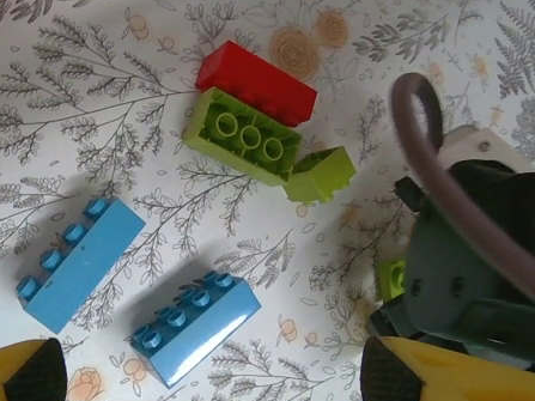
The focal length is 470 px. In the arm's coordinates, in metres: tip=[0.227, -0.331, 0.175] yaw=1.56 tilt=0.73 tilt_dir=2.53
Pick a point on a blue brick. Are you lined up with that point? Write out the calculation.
Blue brick: at (195, 327)
Spot straight below the gripper: (82, 301)
Offset right in the image ≈ 0.055 m
Offset up in the image ≈ -0.015 m
Image right, in the arm's axes = (cos(yaw), sin(yaw)) = (cos(1.56), sin(1.56)) = (0.011, 1.000)
Image up, in the arm's axes = (-sin(yaw), cos(yaw)) = (-1.000, 0.011)
Move = offset right * image right + offset up * image up = 0.055 * (0.011, 1.000) + (-0.015) * (-1.000, 0.011) = (0.016, 0.055) m
Target = tip + move = (0.227, -0.331) + (0.016, 0.055) = (0.243, -0.276) m
Distance to move = sqrt(0.016^2 + 0.055^2) = 0.057 m
Lined up (within 0.02 m)? 0.057 >= 0.02, so no
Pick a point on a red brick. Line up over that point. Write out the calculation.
Red brick: at (255, 81)
Spot straight below the gripper: (82, 301)
Offset right in the image ≈ 0.091 m
Offset up in the image ≈ 0.114 m
Image right, in the arm's axes = (cos(yaw), sin(yaw)) = (cos(1.56), sin(1.56)) = (0.011, 1.000)
Image up, in the arm's axes = (-sin(yaw), cos(yaw)) = (-1.000, 0.011)
Move = offset right * image right + offset up * image up = 0.091 * (0.011, 1.000) + 0.114 * (-1.000, 0.011) = (-0.113, 0.092) m
Target = tip + move = (0.227, -0.331) + (-0.113, 0.092) = (0.114, -0.239) m
Distance to move = sqrt((-0.113)^2 + 0.092^2) = 0.146 m
Lined up to begin with (within 0.02 m)? 0.146 >= 0.02, so no
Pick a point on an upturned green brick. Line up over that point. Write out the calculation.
Upturned green brick: at (242, 135)
Spot straight below the gripper: (82, 301)
Offset right in the image ≈ 0.092 m
Offset up in the image ≈ 0.087 m
Image right, in the arm's axes = (cos(yaw), sin(yaw)) = (cos(1.56), sin(1.56)) = (0.011, 1.000)
Image up, in the arm's axes = (-sin(yaw), cos(yaw)) = (-1.000, 0.011)
Move = offset right * image right + offset up * image up = 0.092 * (0.011, 1.000) + 0.087 * (-1.000, 0.011) = (-0.086, 0.093) m
Target = tip + move = (0.227, -0.331) + (-0.086, 0.093) = (0.141, -0.238) m
Distance to move = sqrt((-0.086)^2 + 0.093^2) = 0.127 m
Lined up to begin with (within 0.02 m)? 0.127 >= 0.02, so no
